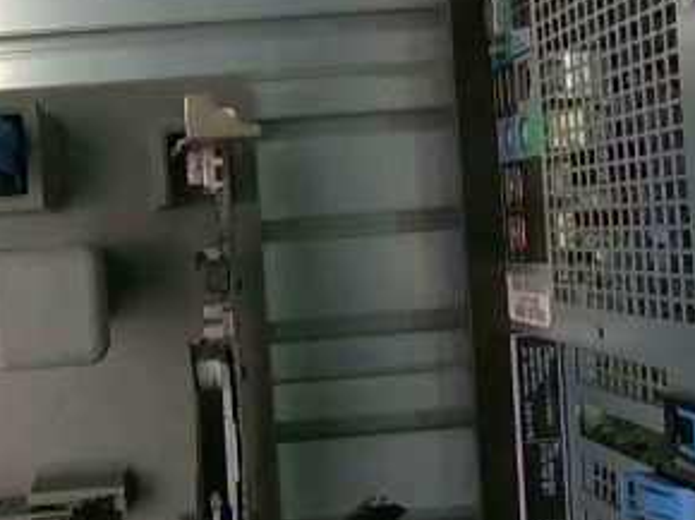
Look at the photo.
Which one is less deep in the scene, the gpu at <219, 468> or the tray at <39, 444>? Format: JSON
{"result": "gpu"}
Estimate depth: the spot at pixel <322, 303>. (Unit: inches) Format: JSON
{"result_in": 14.8}
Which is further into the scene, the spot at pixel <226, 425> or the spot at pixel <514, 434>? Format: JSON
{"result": "spot at pixel <514, 434>"}
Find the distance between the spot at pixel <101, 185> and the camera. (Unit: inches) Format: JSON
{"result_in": 13.9}
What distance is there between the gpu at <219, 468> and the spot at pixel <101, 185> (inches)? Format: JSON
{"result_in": 4.9}
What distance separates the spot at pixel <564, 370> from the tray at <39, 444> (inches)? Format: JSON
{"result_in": 8.0}
